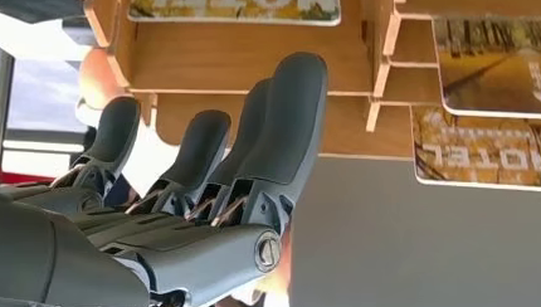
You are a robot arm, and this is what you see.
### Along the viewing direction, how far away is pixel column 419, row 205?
49.0 centimetres

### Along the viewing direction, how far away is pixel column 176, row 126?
28.1 centimetres

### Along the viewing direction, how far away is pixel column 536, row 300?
47.3 centimetres

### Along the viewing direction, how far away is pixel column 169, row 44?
25.0 centimetres

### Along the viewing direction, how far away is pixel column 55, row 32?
57.9 centimetres

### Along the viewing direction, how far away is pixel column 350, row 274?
46.7 centimetres

